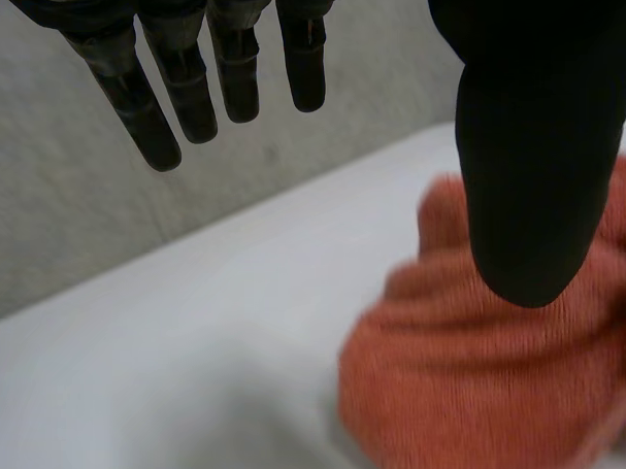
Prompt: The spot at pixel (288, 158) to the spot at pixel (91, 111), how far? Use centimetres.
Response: My estimate is 31.3 cm.

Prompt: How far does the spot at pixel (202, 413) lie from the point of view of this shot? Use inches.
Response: 9.8 in or so.

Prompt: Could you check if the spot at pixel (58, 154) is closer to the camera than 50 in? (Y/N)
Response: Y

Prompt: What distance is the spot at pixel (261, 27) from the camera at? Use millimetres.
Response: About 653 mm from the camera.

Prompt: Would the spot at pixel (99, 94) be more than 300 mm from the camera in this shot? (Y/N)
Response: Y

